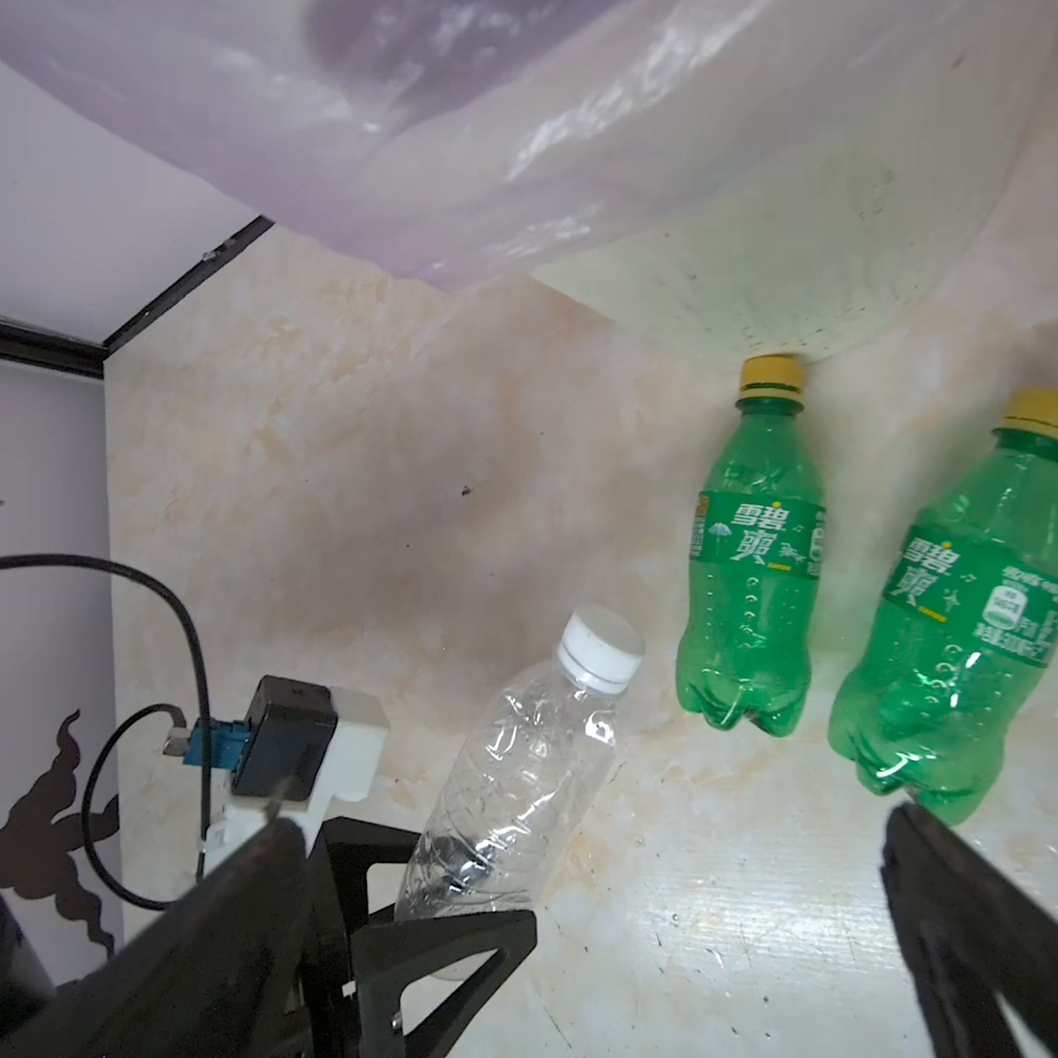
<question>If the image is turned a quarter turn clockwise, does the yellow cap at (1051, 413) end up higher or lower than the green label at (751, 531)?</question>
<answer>lower</answer>
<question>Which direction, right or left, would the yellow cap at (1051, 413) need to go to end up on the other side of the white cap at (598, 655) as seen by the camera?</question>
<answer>left</answer>
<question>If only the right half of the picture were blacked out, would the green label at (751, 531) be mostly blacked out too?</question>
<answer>yes</answer>
